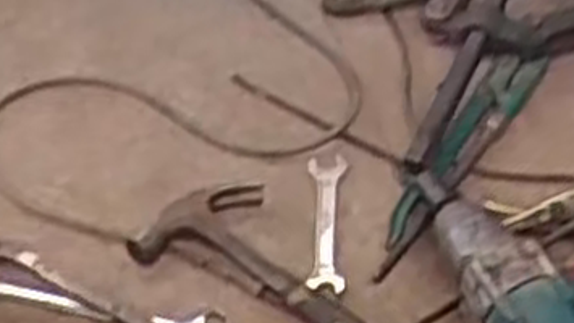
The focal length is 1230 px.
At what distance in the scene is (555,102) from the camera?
128.8 cm

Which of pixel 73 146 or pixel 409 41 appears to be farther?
pixel 409 41

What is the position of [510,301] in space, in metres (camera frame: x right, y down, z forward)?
(0.182, 0.114, 0.998)

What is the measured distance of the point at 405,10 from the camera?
4.648ft

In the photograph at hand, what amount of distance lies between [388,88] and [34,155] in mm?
376

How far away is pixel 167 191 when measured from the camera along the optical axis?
3.868 ft

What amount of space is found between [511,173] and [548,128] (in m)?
0.085

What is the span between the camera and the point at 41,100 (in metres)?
1.296

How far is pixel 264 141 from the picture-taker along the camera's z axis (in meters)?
1.249

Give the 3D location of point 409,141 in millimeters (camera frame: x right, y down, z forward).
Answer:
(123, -20, 1227)

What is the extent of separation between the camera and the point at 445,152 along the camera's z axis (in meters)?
1.207

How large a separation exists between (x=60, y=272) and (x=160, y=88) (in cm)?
28.9

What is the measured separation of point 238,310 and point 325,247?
115 millimetres

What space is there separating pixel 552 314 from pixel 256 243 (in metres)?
0.296

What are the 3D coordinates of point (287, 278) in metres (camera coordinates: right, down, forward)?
(0.000, 0.104, 1.089)

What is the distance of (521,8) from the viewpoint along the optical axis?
54.40 inches

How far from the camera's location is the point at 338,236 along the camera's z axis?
1146 millimetres

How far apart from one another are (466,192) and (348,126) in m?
0.156

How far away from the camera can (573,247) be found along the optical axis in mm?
1101

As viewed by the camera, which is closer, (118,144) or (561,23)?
(118,144)
